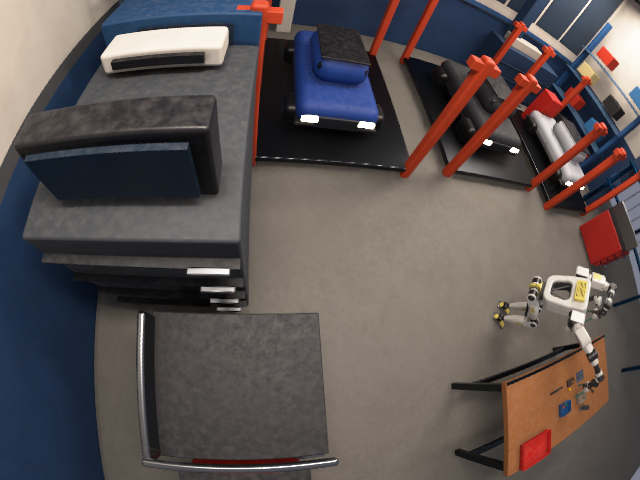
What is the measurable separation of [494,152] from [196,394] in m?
4.856

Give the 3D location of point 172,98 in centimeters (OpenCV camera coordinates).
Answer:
(-50.0, -48.0, 83.0)

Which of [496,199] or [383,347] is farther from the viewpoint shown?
[496,199]

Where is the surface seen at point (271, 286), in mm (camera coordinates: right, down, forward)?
(-445, 426, 2646)

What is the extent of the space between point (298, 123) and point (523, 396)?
11.354ft

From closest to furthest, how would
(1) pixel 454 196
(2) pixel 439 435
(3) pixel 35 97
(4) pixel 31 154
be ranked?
(4) pixel 31 154 < (3) pixel 35 97 < (2) pixel 439 435 < (1) pixel 454 196

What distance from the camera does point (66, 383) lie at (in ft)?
4.844

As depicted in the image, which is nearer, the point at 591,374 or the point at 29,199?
the point at 29,199

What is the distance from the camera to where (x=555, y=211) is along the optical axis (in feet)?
13.567

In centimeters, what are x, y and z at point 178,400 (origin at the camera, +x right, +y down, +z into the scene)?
(-80.4, 91.2, 136.2)

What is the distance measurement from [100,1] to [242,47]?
1603 millimetres

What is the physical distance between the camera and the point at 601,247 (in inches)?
141.73

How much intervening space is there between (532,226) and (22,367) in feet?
19.631

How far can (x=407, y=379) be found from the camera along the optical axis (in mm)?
2554

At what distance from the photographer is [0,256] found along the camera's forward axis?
3.149 feet

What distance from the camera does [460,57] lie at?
521.5cm

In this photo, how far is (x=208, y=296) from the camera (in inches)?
73.87

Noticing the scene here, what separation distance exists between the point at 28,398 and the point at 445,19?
25.379 feet

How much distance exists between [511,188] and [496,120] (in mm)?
1870

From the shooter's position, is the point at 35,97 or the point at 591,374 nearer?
the point at 35,97

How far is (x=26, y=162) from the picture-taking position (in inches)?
26.56

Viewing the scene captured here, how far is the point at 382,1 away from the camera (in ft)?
13.449

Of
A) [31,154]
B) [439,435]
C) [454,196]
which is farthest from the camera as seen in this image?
[454,196]
